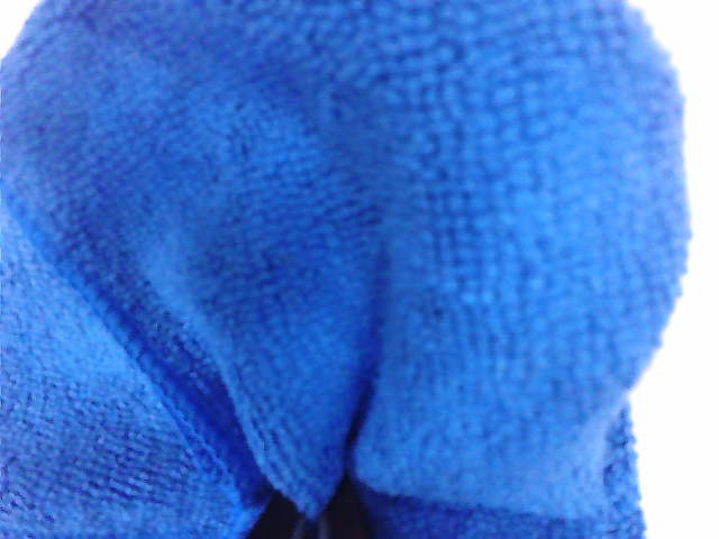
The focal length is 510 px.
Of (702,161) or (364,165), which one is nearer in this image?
(364,165)

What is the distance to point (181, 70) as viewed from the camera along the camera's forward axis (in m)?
0.075

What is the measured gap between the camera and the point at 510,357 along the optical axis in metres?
0.064

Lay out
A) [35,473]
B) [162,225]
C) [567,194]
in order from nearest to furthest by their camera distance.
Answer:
[567,194], [162,225], [35,473]

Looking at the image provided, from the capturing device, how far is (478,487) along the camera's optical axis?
0.072m

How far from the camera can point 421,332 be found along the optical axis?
0.223ft

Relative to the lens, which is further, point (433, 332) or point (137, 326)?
point (137, 326)

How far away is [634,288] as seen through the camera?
0.062 metres

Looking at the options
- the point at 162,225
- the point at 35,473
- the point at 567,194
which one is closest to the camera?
the point at 567,194

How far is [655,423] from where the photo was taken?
92 millimetres

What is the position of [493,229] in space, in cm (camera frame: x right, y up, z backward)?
(1.5, 0.5, -6.0)

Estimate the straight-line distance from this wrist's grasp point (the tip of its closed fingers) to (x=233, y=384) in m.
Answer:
0.026

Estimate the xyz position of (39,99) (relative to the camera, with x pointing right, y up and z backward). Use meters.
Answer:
(-0.054, 0.028, -0.085)

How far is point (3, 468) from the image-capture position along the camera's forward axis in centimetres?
10.8

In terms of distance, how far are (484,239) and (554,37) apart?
2.3 centimetres

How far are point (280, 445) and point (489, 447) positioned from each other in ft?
0.104

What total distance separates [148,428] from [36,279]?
0.036 metres

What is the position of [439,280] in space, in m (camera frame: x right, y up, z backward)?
(0.009, -0.002, -0.064)

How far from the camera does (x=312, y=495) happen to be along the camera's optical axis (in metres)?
0.079

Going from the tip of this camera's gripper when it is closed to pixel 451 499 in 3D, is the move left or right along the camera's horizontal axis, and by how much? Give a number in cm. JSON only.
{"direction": "right", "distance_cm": 2.1}

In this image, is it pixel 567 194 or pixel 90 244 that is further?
pixel 90 244

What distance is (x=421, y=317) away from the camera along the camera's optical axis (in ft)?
0.220

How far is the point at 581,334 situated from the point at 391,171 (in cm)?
3.1

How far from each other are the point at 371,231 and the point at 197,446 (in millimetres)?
53

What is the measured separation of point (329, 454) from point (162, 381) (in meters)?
0.034

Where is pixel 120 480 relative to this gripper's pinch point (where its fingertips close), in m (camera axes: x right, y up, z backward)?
(-0.040, -0.005, -0.006)
